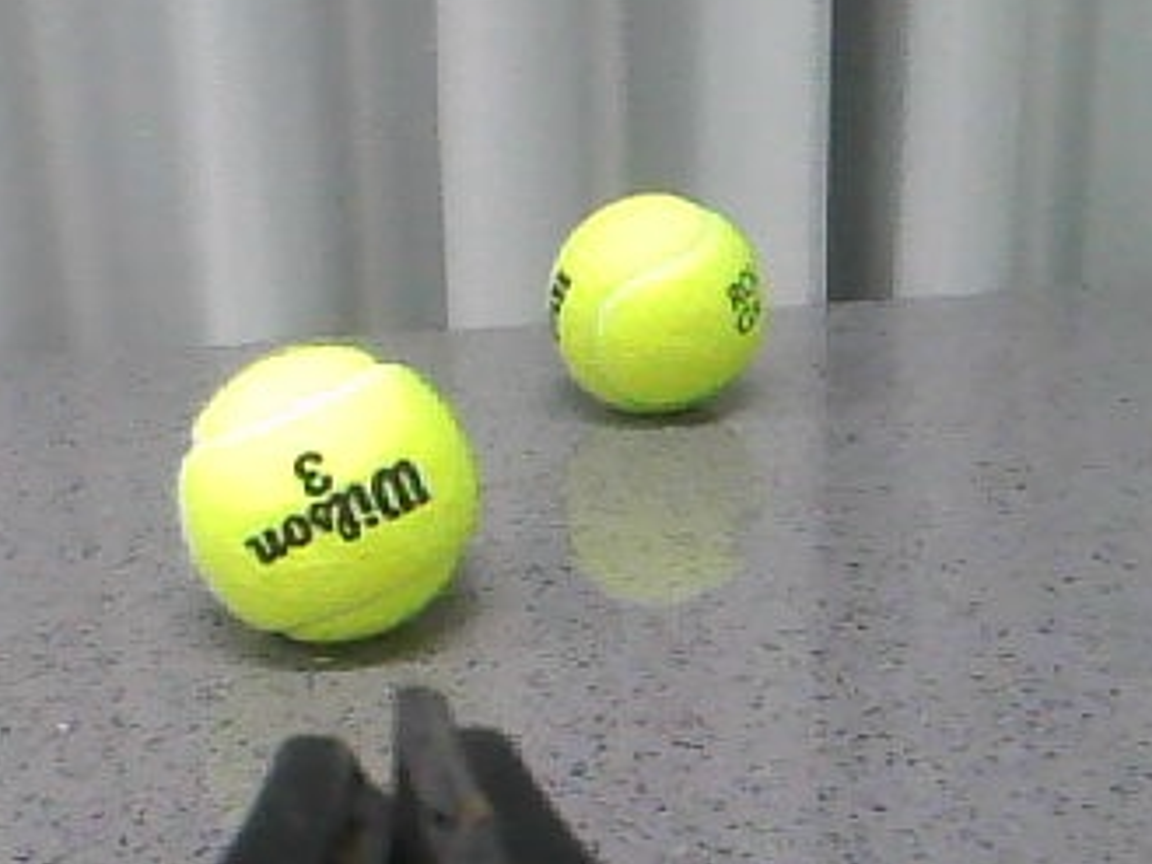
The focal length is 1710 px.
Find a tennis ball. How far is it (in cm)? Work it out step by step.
Pixel: (330, 494)
Endpoints: (180, 493), (477, 493)
Span in pixels = 477 - 180 = 297 px
True span ~ 6.6 cm
Depth = focal length * true span / span in pixels = 1710 * 6.6 / 297 = 38.0 cm
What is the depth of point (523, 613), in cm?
40.4
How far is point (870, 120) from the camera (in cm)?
66.6
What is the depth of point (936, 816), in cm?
30.8
